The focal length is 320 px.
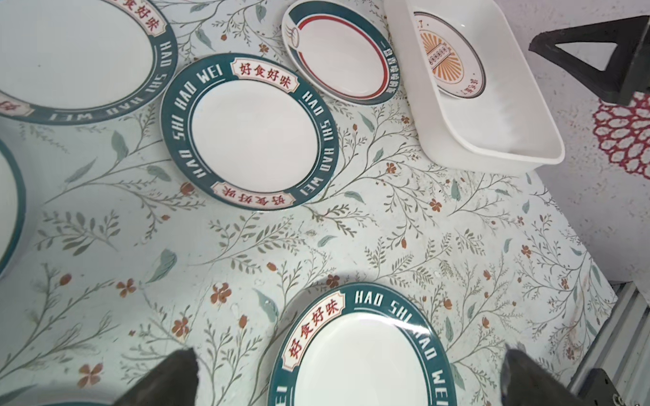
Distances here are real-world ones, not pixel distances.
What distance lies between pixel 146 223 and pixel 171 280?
0.161 ft

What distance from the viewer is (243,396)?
0.874ft

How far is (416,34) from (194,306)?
0.40 meters

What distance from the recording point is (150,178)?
295 millimetres

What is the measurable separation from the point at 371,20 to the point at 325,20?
0.10 metres

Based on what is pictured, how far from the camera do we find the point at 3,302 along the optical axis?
0.767ft

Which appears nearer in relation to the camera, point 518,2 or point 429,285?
point 429,285

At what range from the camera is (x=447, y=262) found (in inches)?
15.38

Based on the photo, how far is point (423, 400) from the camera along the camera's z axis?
1.040 ft

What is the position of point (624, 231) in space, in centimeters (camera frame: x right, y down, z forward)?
(51.5, 4.6, 51.2)

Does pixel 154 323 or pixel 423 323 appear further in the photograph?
pixel 423 323

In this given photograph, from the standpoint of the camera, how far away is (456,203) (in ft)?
1.42

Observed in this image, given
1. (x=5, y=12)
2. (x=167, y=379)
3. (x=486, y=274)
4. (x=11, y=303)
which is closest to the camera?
(x=167, y=379)

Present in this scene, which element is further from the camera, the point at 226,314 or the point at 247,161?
the point at 247,161

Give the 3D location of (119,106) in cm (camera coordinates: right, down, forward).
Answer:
(-18.6, -8.3, 30.6)

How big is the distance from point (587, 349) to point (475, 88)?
0.40 metres

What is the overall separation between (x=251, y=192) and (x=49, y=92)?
0.600 ft

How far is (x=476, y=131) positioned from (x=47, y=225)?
52.3 cm

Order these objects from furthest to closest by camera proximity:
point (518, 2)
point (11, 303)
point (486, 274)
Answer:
point (518, 2) > point (486, 274) > point (11, 303)

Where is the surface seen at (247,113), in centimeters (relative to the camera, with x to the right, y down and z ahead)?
(-8.4, -9.2, 35.4)

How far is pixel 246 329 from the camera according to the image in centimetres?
28.1

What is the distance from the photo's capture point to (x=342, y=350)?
306mm

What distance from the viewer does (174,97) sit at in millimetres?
324
